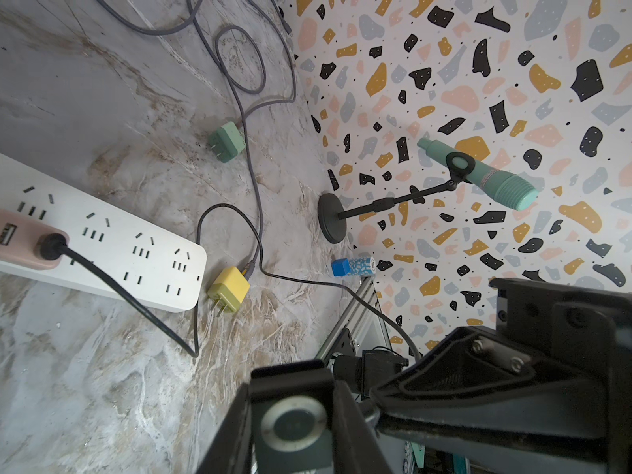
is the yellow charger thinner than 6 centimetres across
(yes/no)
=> Yes.
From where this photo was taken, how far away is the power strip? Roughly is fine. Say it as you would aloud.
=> Twenty-seven centimetres.
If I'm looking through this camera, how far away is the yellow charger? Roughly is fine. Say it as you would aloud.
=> Thirty-five centimetres.
